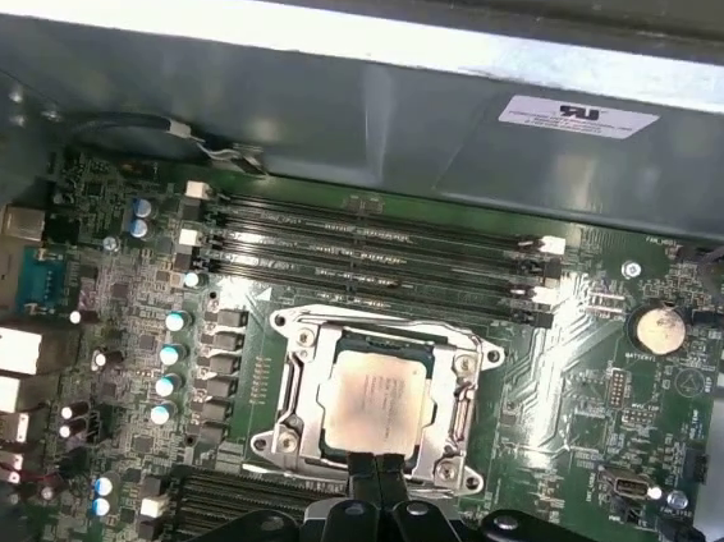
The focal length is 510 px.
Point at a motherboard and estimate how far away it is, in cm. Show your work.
Position in the image: (275, 325)
Endpoints: (73, 365), (716, 365)
Apparent span = 716 - 73 = 643 px
Real span ~ 28.4 cm
Distance from the camera = focal length * real span / apparent span = 510 * 28.4 / 643 = 22.5 cm
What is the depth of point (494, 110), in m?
0.115
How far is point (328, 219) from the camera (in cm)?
22.3
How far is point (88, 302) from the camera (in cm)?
23.0
